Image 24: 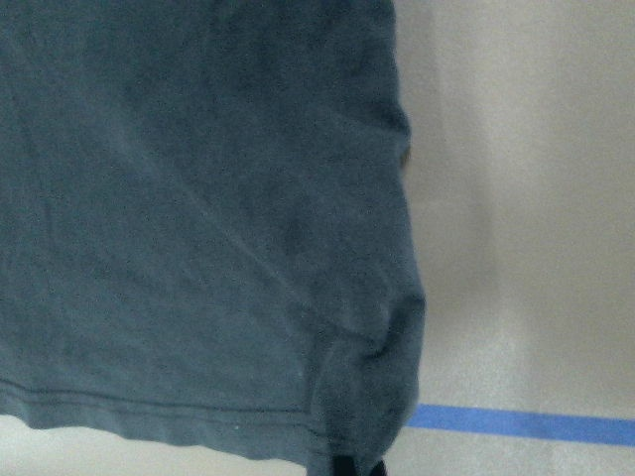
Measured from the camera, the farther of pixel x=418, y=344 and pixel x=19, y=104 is pixel x=19, y=104.
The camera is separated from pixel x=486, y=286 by 15.5 cm.
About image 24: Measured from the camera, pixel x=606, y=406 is 15.2 cm away.
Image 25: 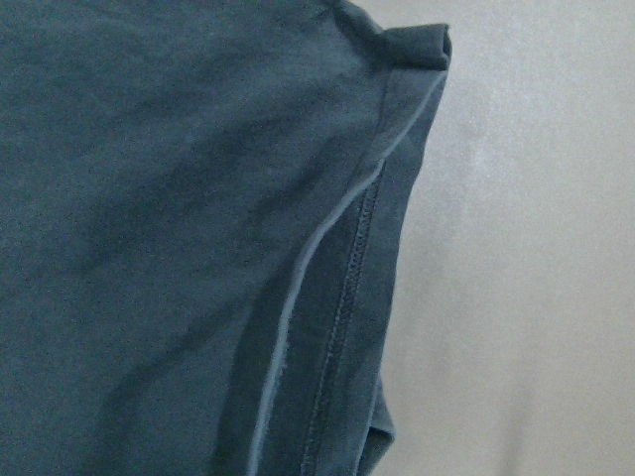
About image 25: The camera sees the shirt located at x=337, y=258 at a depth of 18.5 cm.
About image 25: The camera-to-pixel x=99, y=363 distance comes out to 16.8 cm.
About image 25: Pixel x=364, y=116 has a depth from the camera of 19.3 cm.
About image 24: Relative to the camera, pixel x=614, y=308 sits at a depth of 14.4 cm.
